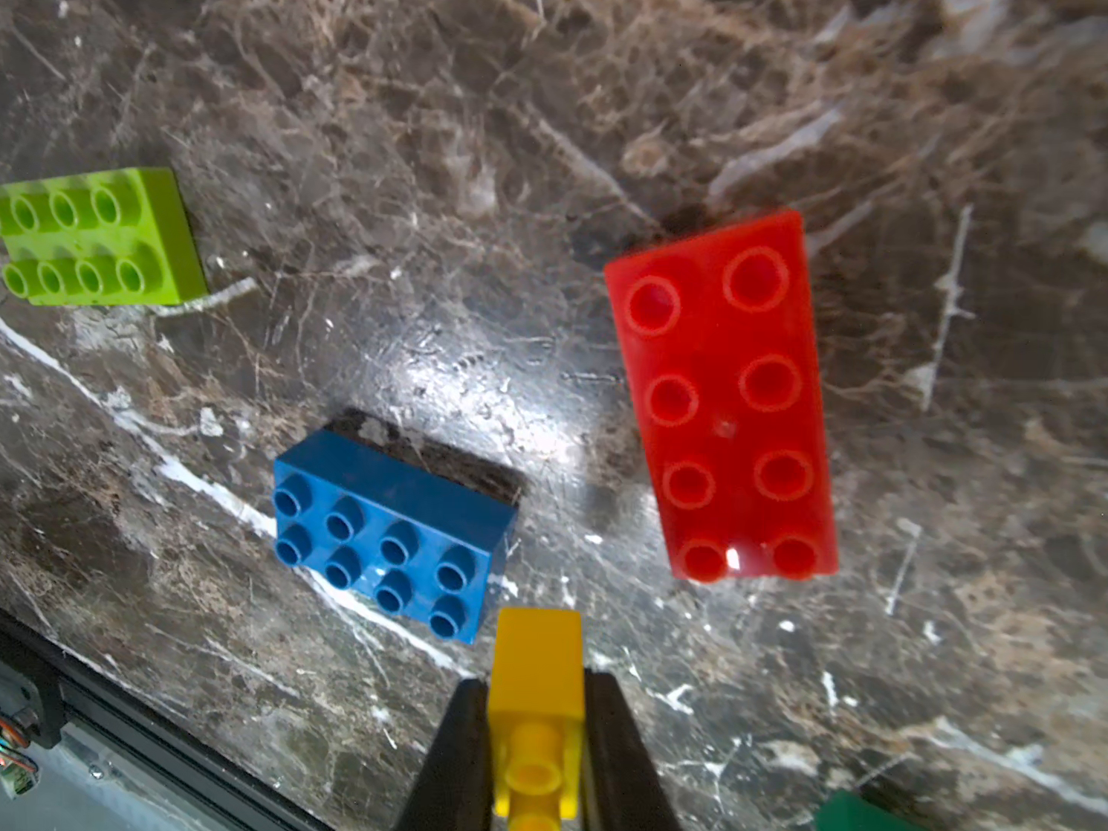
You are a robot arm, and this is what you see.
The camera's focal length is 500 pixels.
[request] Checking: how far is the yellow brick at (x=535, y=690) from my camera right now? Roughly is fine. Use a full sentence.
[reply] The estimated depth of the yellow brick at (x=535, y=690) from the camera is 3in.
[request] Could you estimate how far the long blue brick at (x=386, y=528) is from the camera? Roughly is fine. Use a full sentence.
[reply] Relative to the camera, the long blue brick at (x=386, y=528) sits at a depth of 5in.
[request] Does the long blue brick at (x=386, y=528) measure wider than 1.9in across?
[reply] No.
